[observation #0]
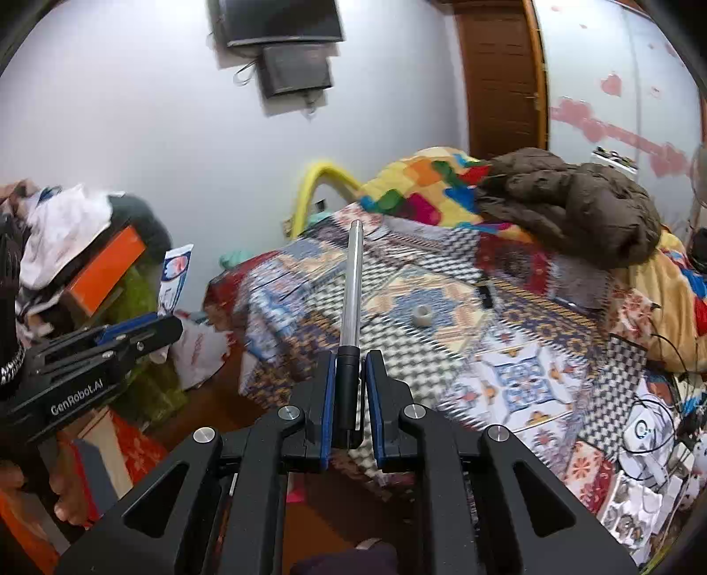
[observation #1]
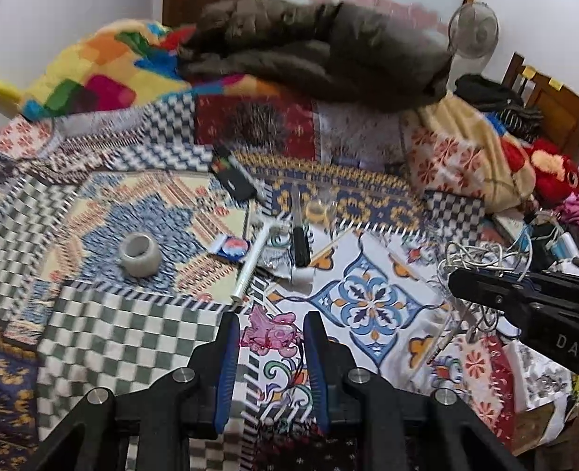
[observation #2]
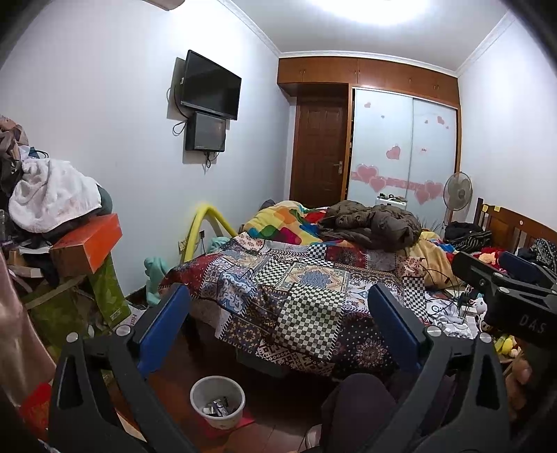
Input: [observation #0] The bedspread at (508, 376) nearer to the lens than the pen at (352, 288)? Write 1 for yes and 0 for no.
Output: 0
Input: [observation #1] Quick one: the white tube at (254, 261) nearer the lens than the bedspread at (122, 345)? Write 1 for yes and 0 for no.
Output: 0
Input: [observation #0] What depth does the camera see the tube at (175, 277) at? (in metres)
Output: Along the camera's viewing axis, the tube at (175, 277) is 0.184 m out.
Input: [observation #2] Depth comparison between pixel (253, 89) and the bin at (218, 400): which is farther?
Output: Between pixel (253, 89) and the bin at (218, 400), the greater distance from the camera belongs to pixel (253, 89).
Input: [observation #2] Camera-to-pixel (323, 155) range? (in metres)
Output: The range from the camera to pixel (323, 155) is 3.197 m.
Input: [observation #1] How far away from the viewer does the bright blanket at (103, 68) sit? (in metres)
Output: The distance from the camera to the bright blanket at (103, 68) is 0.467 m.
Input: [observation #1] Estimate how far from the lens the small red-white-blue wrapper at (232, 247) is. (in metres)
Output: The estimated depth of the small red-white-blue wrapper at (232, 247) from the camera is 0.269 m.
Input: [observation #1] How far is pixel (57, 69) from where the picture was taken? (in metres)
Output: The camera sees pixel (57, 69) at a depth of 0.444 m.
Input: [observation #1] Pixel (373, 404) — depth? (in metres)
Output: Pixel (373, 404) has a depth from the camera of 0.064 m.
